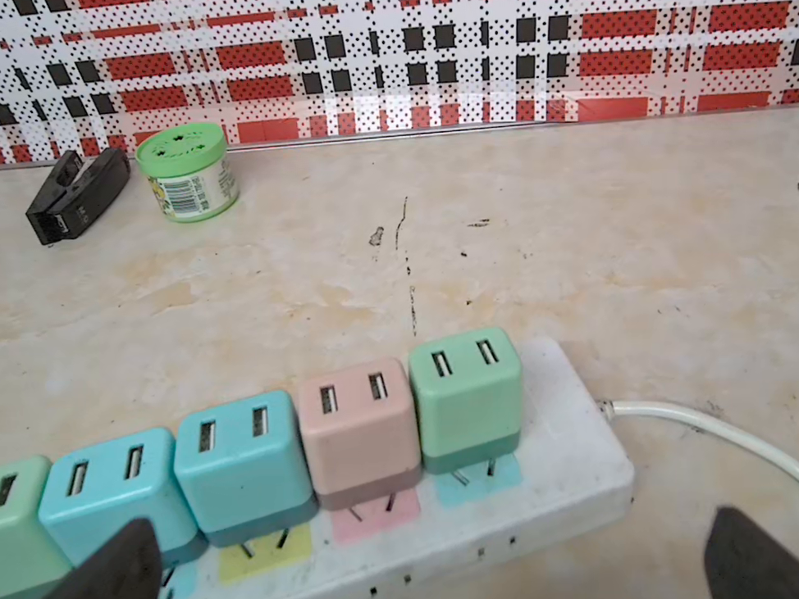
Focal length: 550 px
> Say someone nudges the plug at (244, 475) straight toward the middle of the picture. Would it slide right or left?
right
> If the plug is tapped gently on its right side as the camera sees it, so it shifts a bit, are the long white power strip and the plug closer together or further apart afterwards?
further apart
